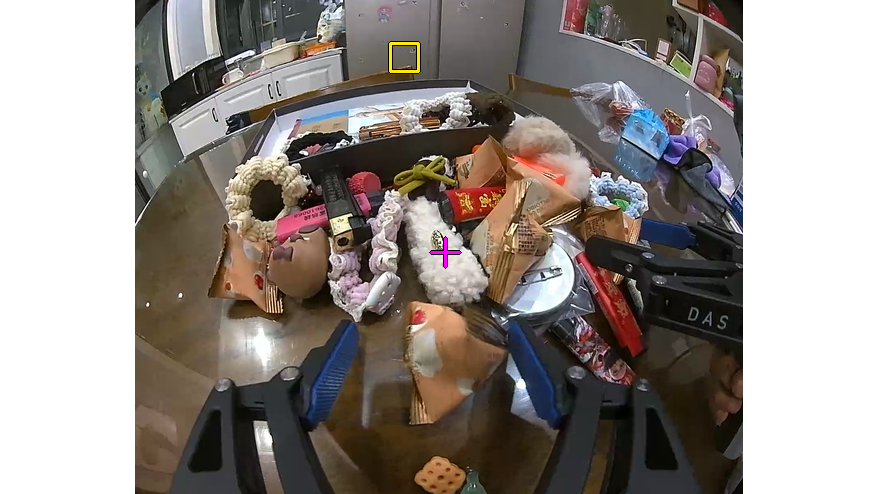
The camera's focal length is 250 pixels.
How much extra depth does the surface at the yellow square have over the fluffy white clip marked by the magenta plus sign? 81.1 centimeters.
